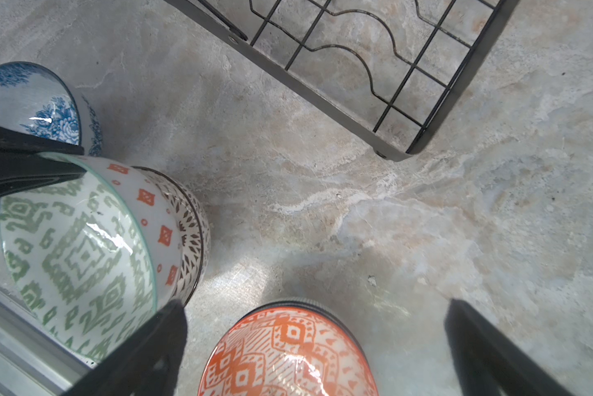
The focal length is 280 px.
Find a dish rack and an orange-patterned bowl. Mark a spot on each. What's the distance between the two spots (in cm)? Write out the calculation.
Dish rack: pixel (366, 4), depth ≈ 25.2 cm
Orange-patterned bowl: pixel (287, 355), depth ≈ 16.0 cm
Offset across the image ≈ 24.7 cm
Depth offset = 25.2 - 16.0 = 9.2 cm
Straight-line distance = √(offset across the image² + depth offset²) = √(24.7² + 9.2²) = 26.4 cm
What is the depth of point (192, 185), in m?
0.263
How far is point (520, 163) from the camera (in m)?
0.237
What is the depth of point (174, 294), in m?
0.162
